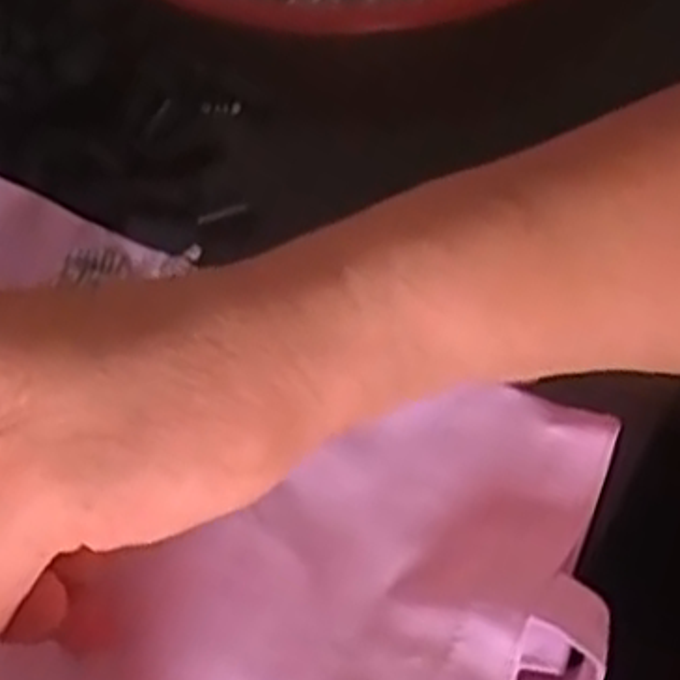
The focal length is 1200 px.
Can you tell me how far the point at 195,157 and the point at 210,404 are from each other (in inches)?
6.45

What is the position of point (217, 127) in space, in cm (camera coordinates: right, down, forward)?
(-4.0, -6.9, 38.9)

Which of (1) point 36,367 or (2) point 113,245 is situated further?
(2) point 113,245

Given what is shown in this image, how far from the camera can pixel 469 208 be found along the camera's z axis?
265 millimetres

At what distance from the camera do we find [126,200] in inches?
14.77

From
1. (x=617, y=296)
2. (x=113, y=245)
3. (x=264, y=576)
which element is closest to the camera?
(x=617, y=296)

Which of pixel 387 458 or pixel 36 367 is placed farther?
pixel 387 458

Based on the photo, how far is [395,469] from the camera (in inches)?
12.88

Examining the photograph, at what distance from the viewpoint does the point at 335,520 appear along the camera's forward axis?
1.051 feet

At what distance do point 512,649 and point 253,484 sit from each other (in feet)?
0.277

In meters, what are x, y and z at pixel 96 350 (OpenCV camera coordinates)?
(-0.046, 0.002, 0.231)

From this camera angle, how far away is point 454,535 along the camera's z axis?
0.318m

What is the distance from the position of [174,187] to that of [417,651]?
0.527 ft

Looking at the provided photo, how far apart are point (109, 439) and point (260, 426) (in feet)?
0.099

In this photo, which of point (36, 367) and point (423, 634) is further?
point (423, 634)

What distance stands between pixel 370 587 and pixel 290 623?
0.072 ft

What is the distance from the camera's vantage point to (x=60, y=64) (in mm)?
390

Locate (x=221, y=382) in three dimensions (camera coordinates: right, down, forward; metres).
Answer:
(-0.023, 0.008, 0.238)

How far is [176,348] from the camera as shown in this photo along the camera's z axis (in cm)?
23.7

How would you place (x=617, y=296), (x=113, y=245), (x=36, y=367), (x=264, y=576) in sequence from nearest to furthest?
(x=36, y=367) → (x=617, y=296) → (x=264, y=576) → (x=113, y=245)

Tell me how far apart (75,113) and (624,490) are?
29.9 centimetres

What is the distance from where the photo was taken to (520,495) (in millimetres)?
321

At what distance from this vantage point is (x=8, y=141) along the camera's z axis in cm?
37.5
